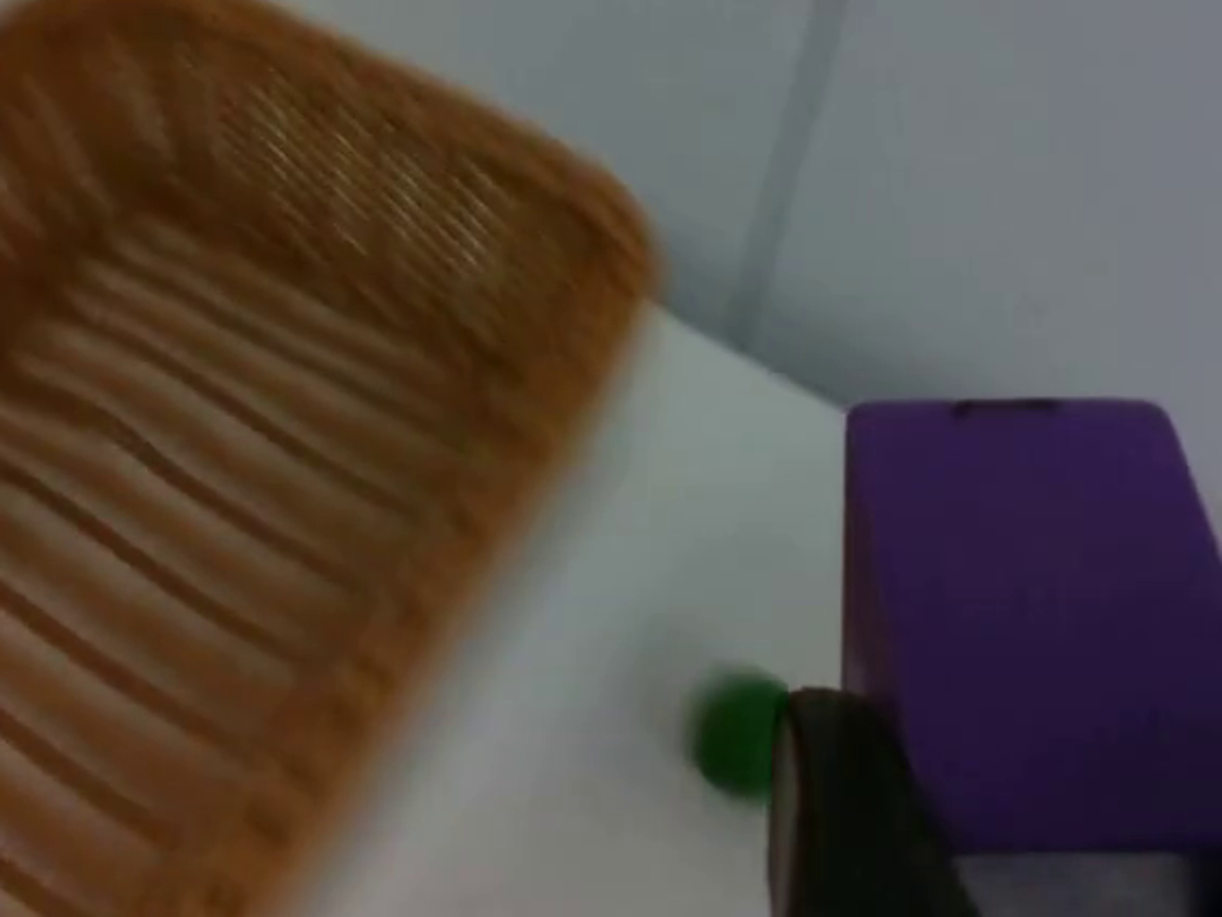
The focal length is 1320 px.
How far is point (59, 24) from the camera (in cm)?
56.1
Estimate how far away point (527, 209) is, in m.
0.517
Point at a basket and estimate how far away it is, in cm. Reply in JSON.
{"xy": [232, 330], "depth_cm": 58.9}
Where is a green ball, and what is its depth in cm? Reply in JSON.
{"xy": [737, 709], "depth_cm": 46.4}
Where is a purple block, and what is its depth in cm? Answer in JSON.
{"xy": [1036, 571], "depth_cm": 11.3}
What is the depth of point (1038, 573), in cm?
11.3
